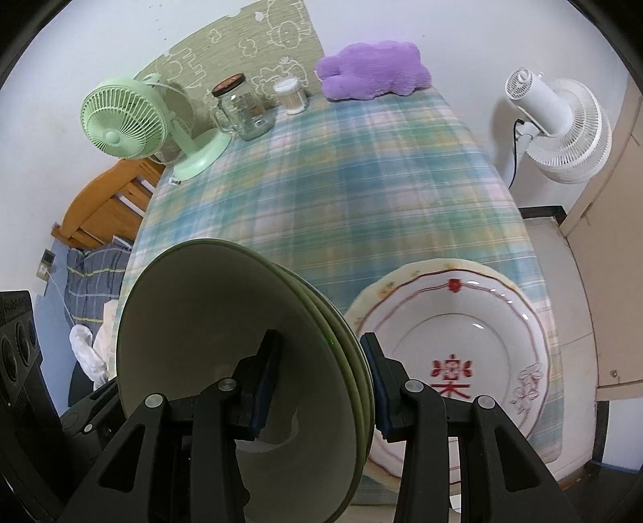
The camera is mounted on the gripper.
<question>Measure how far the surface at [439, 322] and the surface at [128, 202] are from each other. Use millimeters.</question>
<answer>1043 millimeters</answer>
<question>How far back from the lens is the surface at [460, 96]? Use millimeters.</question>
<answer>442 millimeters</answer>
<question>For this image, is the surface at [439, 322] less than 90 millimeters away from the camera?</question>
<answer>no</answer>
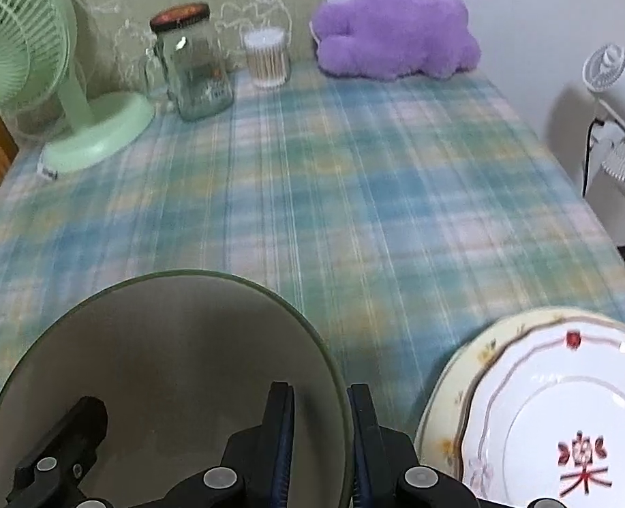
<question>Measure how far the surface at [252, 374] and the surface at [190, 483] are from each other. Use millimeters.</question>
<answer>64 millimeters</answer>
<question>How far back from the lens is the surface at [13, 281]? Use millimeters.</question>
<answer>363 millimeters</answer>
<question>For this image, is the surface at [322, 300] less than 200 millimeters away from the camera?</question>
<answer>no</answer>
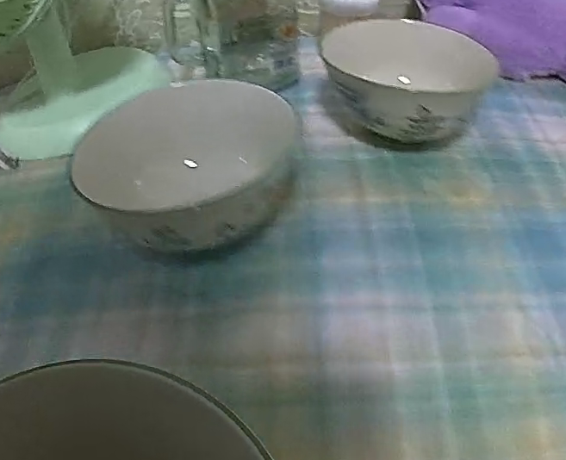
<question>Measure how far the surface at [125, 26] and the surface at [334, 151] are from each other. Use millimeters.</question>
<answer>297 millimeters</answer>
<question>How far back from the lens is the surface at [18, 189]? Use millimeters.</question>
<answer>394 millimeters</answer>
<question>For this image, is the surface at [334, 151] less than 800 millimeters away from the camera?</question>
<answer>yes</answer>
